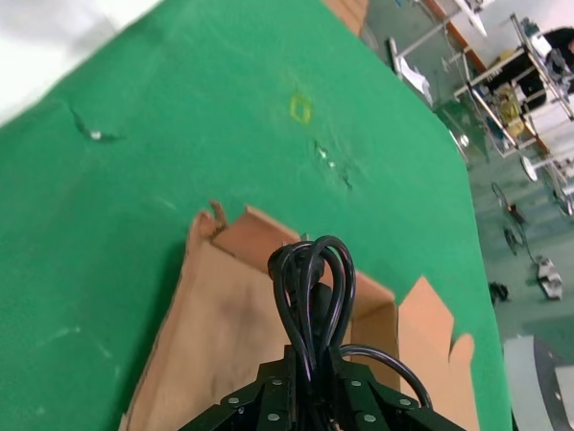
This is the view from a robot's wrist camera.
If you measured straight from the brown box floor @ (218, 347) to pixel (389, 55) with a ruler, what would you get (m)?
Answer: About 3.441 m
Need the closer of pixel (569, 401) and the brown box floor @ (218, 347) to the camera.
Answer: The brown box floor @ (218, 347)
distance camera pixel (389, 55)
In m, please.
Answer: About 3.241 m
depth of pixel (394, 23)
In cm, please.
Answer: About 363.7 cm
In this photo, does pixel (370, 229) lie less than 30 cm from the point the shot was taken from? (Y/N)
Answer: N
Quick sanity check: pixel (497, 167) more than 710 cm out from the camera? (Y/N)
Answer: N
